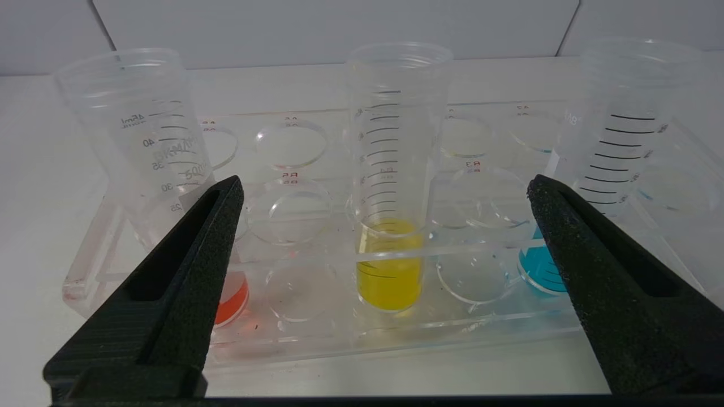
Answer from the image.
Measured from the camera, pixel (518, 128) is 276 mm away.
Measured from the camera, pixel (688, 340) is 64 mm away.
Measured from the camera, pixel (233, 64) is 319 mm away.
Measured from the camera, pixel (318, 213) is 219 mm away.
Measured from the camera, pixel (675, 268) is 201 mm away.
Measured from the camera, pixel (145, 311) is 70 mm away.
